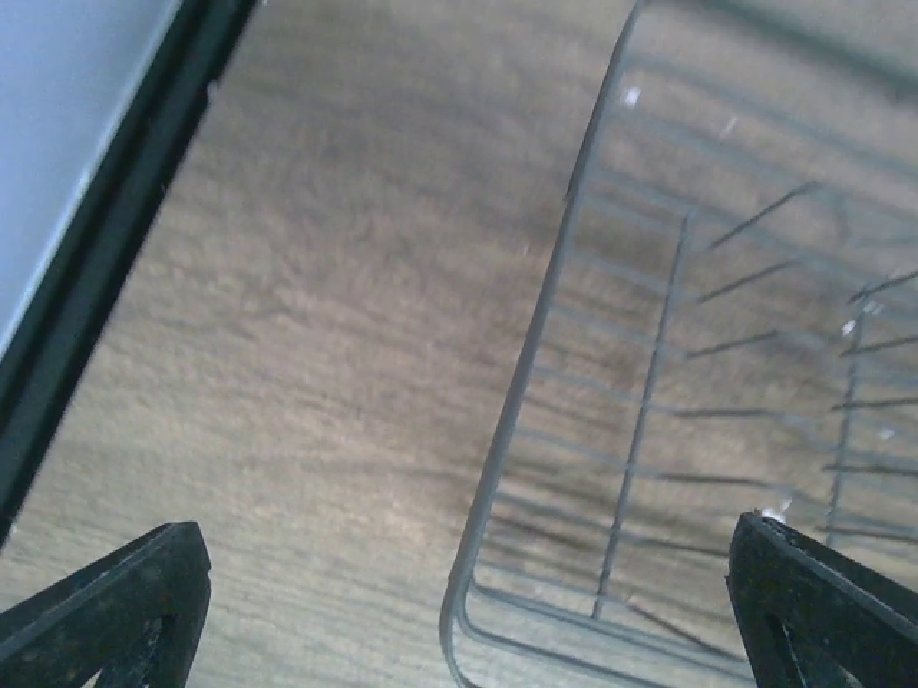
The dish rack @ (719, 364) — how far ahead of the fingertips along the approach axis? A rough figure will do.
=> about 20 cm
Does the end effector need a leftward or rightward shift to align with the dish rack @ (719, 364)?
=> right
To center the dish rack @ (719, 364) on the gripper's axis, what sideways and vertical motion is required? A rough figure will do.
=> 14 cm right and 6 cm down
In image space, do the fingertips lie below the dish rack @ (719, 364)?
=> yes
